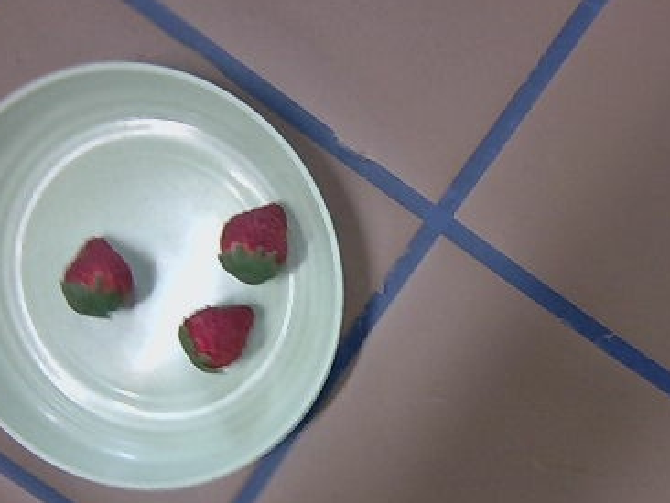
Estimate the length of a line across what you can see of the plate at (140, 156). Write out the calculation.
Actual span ≈ 20.1 cm
Edges: (135, 64), (135, 487)
Apparent span = 487 - 64 = 423 px
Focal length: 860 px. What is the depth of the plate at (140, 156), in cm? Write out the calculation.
Distance = focal length × actual span / apparent span = 860 × 20.1 / 423 = 40.9 cm
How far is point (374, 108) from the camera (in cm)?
40.8
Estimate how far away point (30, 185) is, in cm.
41.3
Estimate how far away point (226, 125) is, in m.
0.400
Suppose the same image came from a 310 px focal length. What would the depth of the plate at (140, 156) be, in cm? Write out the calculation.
Distance = focal length × actual span / apparent span = 310 × 20.1 / 423 = 14.7 cm
